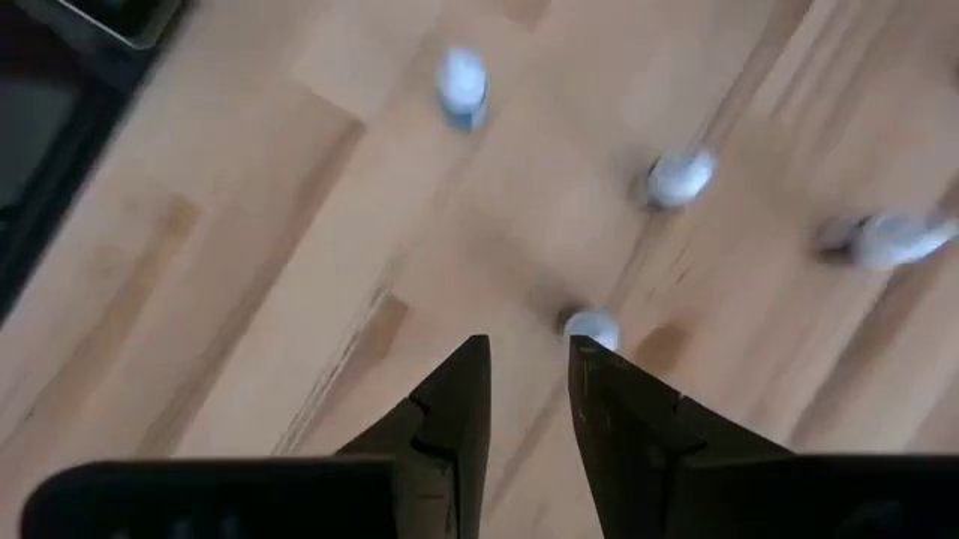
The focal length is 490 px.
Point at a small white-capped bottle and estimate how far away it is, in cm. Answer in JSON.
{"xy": [594, 324], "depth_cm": 16.7}
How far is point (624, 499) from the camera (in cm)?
7.3
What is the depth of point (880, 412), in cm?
20.3
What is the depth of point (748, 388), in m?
0.20
